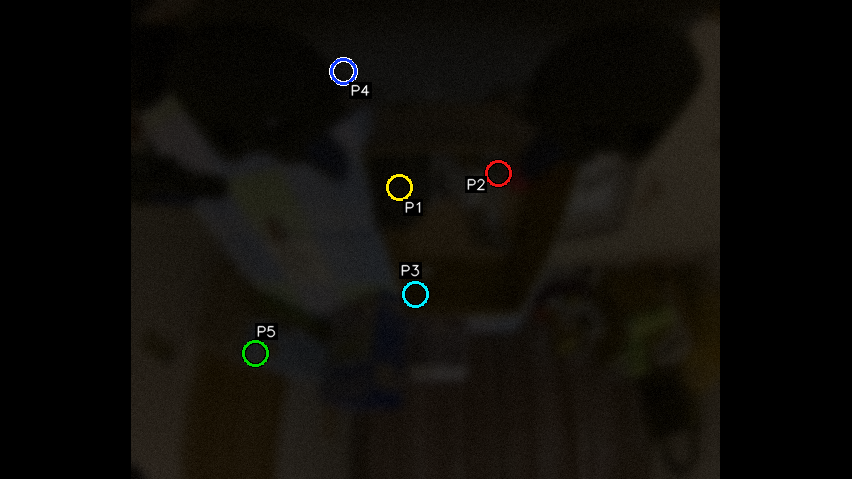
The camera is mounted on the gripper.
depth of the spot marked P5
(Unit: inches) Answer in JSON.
{"estimate_in": 23.7}
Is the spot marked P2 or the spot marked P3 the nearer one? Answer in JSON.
{"estimate": "spot marked P2"}
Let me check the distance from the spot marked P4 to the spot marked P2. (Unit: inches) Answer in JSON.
{"estimate_in": 12.4}
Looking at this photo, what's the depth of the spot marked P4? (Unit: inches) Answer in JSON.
{"estimate_in": 1.9}
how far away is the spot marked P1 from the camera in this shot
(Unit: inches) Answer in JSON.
{"estimate_in": 10.3}
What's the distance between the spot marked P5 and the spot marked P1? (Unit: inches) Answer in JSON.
{"estimate_in": 26.5}
